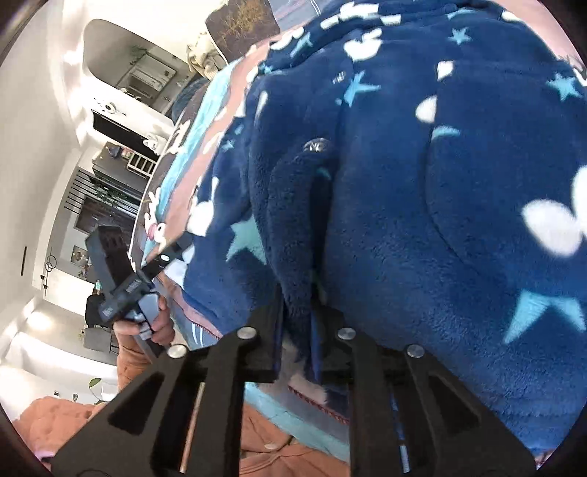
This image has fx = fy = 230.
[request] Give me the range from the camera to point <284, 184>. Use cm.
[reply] 10.6 centimeters
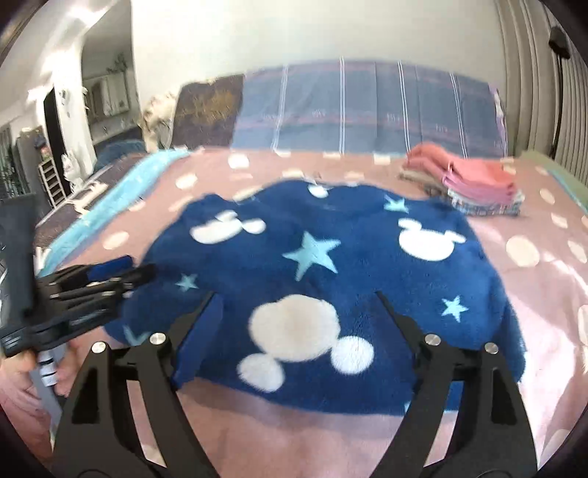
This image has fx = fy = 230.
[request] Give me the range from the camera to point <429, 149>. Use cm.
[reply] 38.0 centimeters
